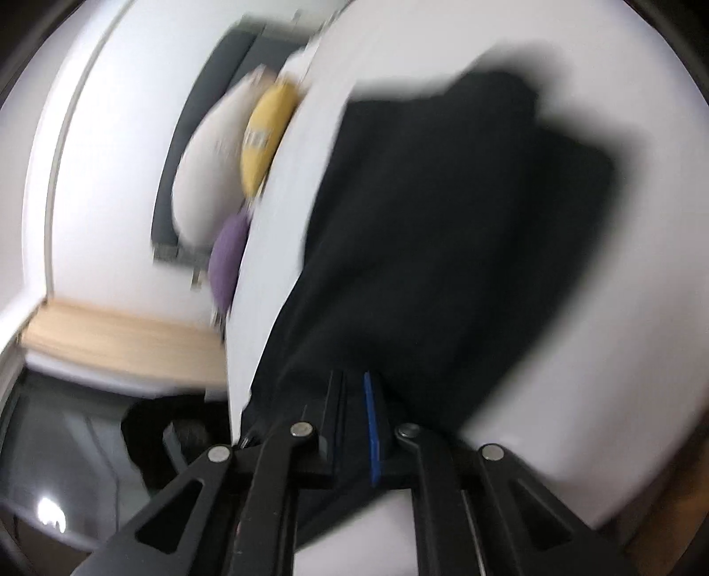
So which is further, the spot at <181, 272> or the spot at <235, 195>?
the spot at <181, 272>
Locate the pants with one point. (Use 'can't see it' if it's out of view.)
<443, 222>
Depth of the spot at <177, 288> from the viewer? Round it. Spell it out.
two hundred thirty-one centimetres
